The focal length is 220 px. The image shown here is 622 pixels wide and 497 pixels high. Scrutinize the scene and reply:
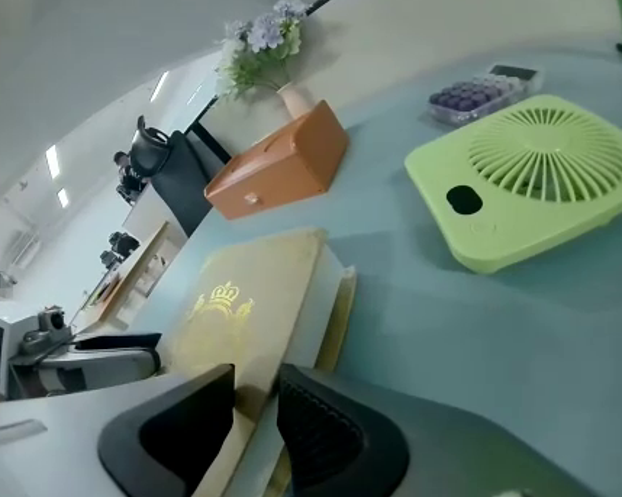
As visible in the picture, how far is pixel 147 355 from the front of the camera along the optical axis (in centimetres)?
13.0

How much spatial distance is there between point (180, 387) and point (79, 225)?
5.689 m

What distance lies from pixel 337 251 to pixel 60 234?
578.8 centimetres

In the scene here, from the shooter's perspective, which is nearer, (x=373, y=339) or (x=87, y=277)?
(x=373, y=339)

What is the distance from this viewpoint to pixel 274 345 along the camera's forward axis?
0.111 meters

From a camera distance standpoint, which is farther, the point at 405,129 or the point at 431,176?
the point at 405,129

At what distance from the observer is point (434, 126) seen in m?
0.256

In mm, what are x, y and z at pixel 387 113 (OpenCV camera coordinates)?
(143, -235, 357)

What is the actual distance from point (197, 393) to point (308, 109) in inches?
23.92

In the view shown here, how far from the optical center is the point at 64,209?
9.018 ft

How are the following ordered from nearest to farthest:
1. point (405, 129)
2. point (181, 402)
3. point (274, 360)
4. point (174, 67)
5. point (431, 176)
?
1. point (181, 402)
2. point (274, 360)
3. point (431, 176)
4. point (405, 129)
5. point (174, 67)

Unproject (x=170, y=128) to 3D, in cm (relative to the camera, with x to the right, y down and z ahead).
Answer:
(-334.7, -310.4, 432.5)

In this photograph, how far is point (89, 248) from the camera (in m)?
3.153

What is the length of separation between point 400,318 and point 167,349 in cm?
17.3

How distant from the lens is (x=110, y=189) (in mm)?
3557

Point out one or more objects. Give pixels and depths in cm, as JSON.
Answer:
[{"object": "cover", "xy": [237, 302], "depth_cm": 13.5}]

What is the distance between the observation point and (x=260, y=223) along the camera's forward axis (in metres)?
0.341

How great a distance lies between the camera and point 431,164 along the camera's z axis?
169mm
